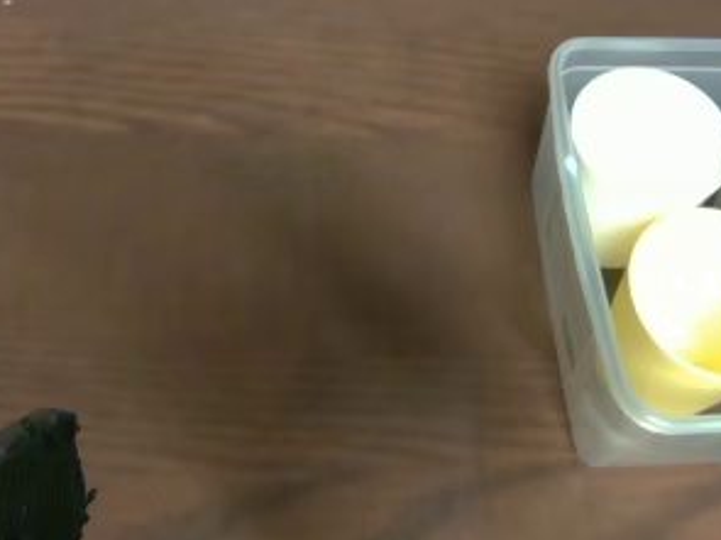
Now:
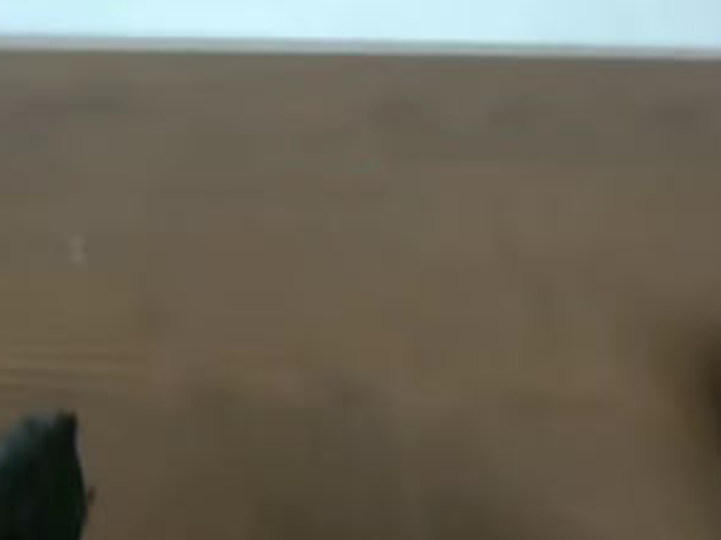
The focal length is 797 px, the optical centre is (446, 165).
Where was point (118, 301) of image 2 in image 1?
[48, 55]
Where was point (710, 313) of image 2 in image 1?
[538, 70]
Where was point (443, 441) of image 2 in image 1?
[324, 170]
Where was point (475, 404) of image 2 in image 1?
[349, 142]
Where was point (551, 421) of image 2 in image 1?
[406, 155]
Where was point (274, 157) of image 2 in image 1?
out of view
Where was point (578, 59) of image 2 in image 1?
out of view
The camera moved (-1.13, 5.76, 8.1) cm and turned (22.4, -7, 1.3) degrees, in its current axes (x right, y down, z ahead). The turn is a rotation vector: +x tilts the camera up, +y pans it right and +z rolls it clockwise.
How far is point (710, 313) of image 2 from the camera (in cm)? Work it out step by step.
In image 1: (538, 70)
Lens distortion: small
Without the rotation = (538, 70) rotated by (-22.4, 7, -1.3) degrees = (646, 386)
Disparity in y = 386 − 313 = 73 px
Pixels from centre = 386 − 165 = 221 px
Depth = (focal length × move down − pixels from centre × move ahead) / disparity = (797 × 5.76 − 221 × 8.1) / 73 = (4590.72 − 1790.1) / 73 = 2800.62 / 73 = 38.4 cm
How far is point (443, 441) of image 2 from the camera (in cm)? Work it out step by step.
In image 1: (324, 170)
Lens distortion: small
Without the rotation = (324, 170) rotated by (-22.4, 7, -1.3) degrees = (421, 500)
Disparity in y = 500 − 441 = 59 px
Pixels from centre = 500 − 165 = 335 px
Depth = (focal length × move down − pixels from centre × move ahead) / disparity = (797 × 5.76 − 335 × 8.1) / 59 = (4590.72 − 2713.5) / 59 = 1877.22 / 59 = 31.8 cm
